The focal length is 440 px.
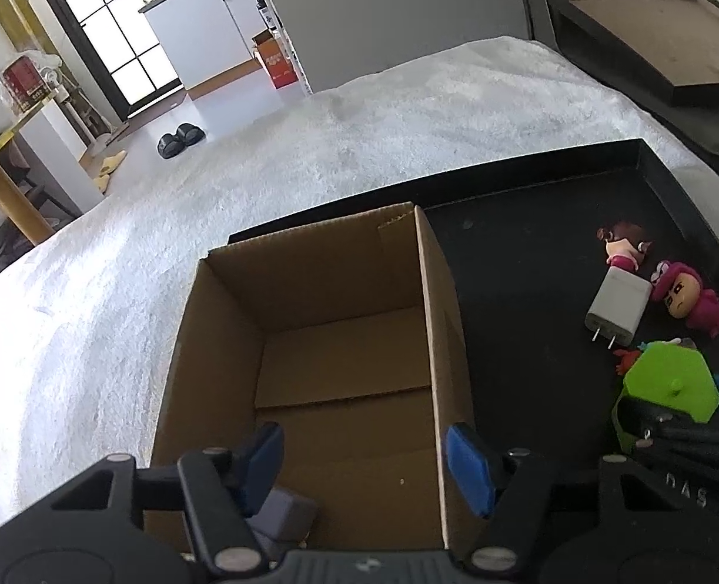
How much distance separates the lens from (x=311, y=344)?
31.7 cm

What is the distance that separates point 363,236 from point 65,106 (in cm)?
305.0

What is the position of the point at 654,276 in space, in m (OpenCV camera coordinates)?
(0.204, -0.015, 0.254)

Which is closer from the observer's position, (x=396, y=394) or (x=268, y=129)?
(x=396, y=394)

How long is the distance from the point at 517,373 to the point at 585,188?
0.628ft

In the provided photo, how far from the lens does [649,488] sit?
0.230 feet

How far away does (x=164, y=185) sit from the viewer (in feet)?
2.114

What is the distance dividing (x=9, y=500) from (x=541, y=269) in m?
0.574

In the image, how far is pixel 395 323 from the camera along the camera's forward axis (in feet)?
1.009

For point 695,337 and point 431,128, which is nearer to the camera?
point 695,337

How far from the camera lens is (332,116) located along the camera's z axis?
594 millimetres

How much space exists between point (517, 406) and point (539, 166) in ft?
0.703

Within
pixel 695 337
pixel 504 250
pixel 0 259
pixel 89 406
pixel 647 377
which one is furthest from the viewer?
pixel 0 259

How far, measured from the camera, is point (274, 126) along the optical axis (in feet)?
2.088

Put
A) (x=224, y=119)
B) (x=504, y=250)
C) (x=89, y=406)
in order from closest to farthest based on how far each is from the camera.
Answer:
(x=504, y=250), (x=89, y=406), (x=224, y=119)

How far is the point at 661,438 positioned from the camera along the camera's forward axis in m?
0.126

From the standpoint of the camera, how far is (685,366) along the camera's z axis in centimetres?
17.2

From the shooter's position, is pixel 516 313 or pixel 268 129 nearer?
pixel 516 313

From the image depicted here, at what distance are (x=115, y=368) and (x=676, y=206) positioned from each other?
0.536m

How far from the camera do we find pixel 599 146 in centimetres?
32.9

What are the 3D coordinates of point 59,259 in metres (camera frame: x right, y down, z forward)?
(-0.525, -0.069, 0.638)

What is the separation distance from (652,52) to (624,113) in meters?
0.221

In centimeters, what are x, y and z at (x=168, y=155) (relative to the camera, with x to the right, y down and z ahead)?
(-90.3, -66.1, 187.5)
